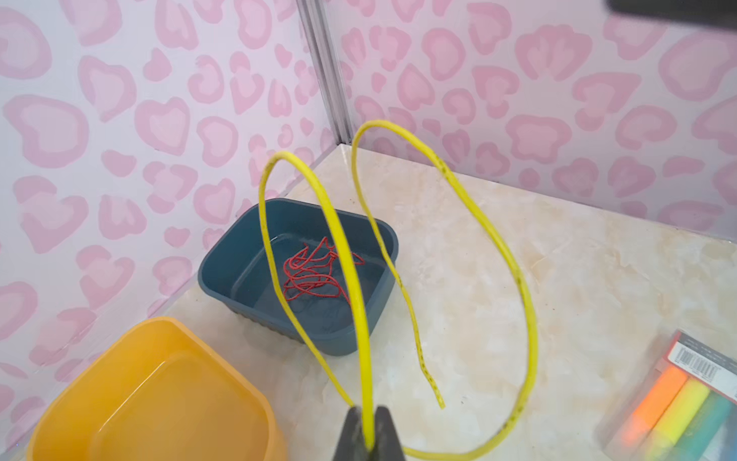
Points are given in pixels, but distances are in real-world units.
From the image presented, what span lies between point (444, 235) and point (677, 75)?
310 millimetres

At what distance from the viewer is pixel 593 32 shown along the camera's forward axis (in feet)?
1.322

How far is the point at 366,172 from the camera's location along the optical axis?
61.7 cm

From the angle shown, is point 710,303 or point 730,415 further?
point 710,303

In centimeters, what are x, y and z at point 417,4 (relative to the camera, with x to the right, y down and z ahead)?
(7.1, -30.8, 49.8)

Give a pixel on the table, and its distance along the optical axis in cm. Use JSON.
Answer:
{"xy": [576, 271], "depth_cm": 40.5}

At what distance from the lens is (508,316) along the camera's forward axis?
0.384m

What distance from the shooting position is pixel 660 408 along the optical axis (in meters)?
0.290

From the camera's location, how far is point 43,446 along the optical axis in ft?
1.061

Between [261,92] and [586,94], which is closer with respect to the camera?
[586,94]

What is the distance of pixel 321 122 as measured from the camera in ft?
2.260

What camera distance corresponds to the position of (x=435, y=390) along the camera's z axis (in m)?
0.344

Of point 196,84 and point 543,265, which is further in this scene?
point 196,84

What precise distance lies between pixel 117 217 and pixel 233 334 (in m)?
0.209

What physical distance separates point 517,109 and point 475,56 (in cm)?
9.6

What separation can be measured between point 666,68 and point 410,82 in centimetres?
33.7

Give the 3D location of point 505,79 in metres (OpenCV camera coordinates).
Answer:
(0.197, -0.203, 0.492)

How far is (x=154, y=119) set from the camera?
0.447 m
